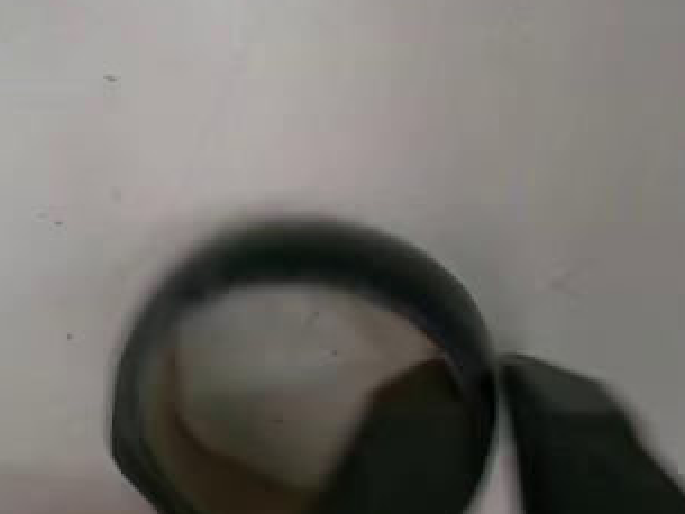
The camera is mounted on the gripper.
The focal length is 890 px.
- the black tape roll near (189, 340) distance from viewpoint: 0.097 meters
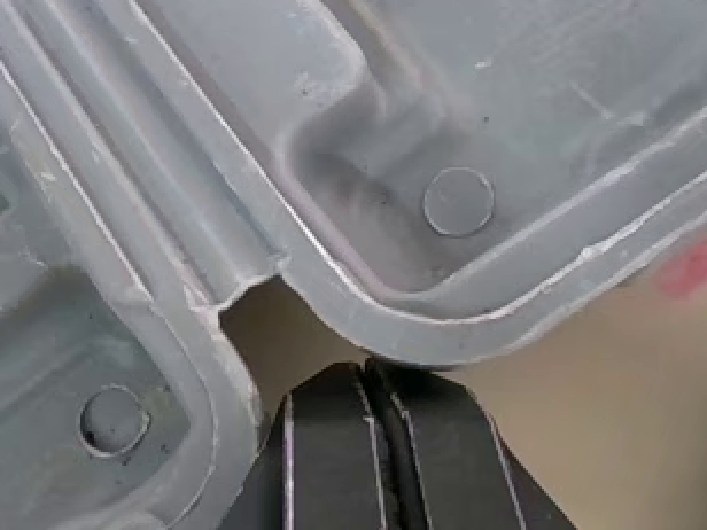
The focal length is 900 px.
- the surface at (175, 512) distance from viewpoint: 0.079 meters
